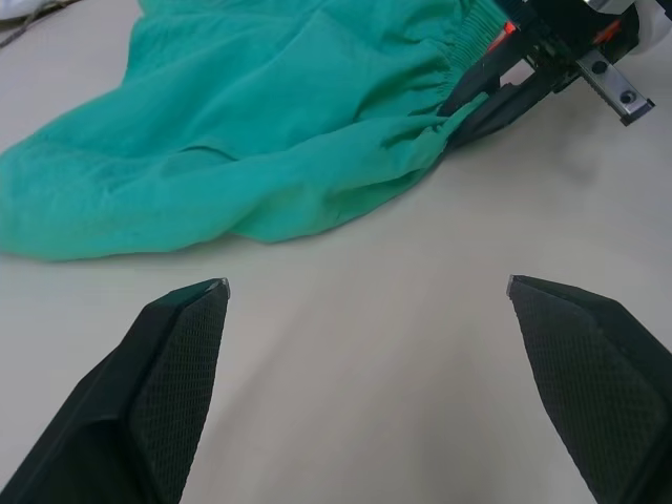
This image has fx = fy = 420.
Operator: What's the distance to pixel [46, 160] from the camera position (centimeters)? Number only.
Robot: 22.1
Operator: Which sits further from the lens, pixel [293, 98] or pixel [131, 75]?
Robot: pixel [131, 75]
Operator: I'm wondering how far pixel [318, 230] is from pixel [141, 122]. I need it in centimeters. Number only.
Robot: 12.5
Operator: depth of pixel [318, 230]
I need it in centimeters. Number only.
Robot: 21.4
